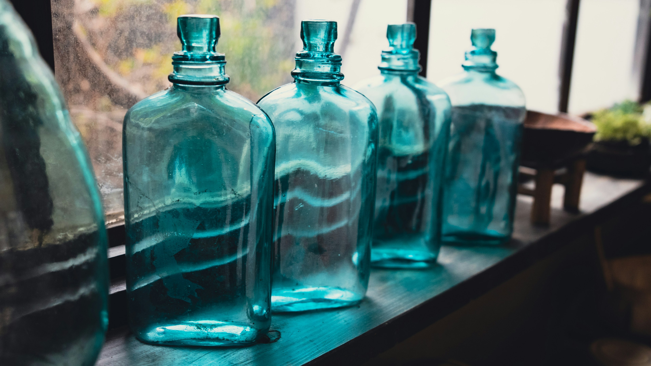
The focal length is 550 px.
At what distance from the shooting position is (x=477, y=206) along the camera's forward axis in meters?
0.76

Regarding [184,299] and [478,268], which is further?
[478,268]

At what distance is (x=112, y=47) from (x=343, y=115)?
0.24 metres

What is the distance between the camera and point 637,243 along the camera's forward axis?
64.4 inches

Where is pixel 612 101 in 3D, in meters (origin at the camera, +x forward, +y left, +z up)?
(1.79, -0.93, 0.27)

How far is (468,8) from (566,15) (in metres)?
0.39

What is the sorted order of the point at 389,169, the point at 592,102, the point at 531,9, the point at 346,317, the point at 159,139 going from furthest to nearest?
the point at 592,102
the point at 531,9
the point at 389,169
the point at 346,317
the point at 159,139

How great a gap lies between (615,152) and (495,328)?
57 centimetres

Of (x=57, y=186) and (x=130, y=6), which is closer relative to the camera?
(x=57, y=186)

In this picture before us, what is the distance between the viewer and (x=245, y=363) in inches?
18.0

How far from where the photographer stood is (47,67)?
32cm

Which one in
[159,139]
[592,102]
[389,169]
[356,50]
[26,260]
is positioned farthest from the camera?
[592,102]

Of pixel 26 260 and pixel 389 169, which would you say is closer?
pixel 26 260

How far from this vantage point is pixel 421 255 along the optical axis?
0.68 metres

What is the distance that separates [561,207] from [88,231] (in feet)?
3.08

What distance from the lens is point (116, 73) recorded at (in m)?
0.56

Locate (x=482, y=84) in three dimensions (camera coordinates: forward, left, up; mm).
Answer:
(739, -210, 132)

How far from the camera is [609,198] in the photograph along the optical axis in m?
1.15

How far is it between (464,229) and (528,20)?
0.73 metres

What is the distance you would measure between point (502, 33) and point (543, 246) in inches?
22.1

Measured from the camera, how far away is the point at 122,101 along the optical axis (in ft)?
1.86

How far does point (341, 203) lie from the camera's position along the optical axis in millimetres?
524

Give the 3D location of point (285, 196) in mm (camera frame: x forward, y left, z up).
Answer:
(509, 36, -12)
